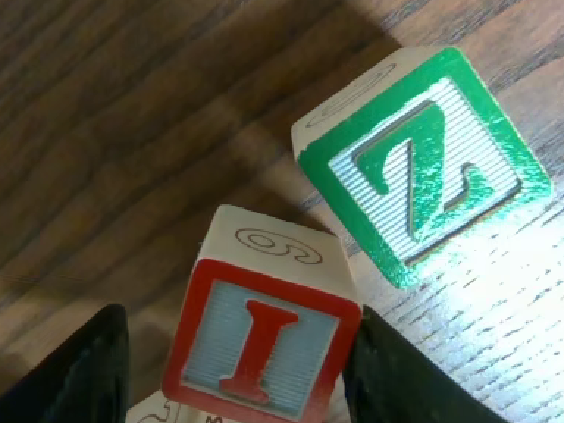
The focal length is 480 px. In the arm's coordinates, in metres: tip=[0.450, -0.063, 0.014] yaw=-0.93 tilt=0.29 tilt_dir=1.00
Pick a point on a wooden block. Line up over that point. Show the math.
Wooden block: pixel (422, 168)
Spot straight below the gripper: (226, 332)
Gap right in the picture ~ 0.033 m
Gap up in the picture ~ 0.037 m
Picture right, in the arm's axes = (cos(yaw), sin(yaw)) = (cos(-0.93), sin(-0.93)) = (0.598, -0.802)
Picture up, in the arm's axes = (-sin(yaw), cos(yaw)) = (0.802, 0.598)
Move = gap right * picture right + gap up * picture up = 0.033 * (0.598, -0.802) + 0.037 * (0.802, 0.598) = (0.049, -0.004) m
New position = tip + move = (0.450, -0.063) + (0.049, -0.004) = (0.499, -0.067) m
Length of the move = sqrt(0.049**2 + (-0.004)**2) = 0.049 m
Lined up already (within 0.02 m)? 0.049 >= 0.02, so no
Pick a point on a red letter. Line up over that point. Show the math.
Red letter: pixel (272, 317)
Spot straight below the gripper: (226, 332)
Gap right in the picture ~ 0.009 m
Gap up in the picture ~ 0.010 m
Picture right, in the arm's axes = (cos(yaw), sin(yaw)) = (cos(-0.93), sin(-0.93)) = (0.598, -0.802)
Picture up, in the arm's axes = (-sin(yaw), cos(yaw)) = (0.802, 0.598)
Move = gap right * picture right + gap up * picture up = 0.009 * (0.598, -0.802) + 0.010 * (0.802, 0.598) = (0.013, -0.001) m
New position = tip + move = (0.450, -0.063) + (0.013, -0.001) = (0.463, -0.064) m
Length of the move = sqrt(0.013**2 + (-0.001)**2) = 0.013 m
Lined up already (within 0.02 m)? 0.013 < 0.02, so yes
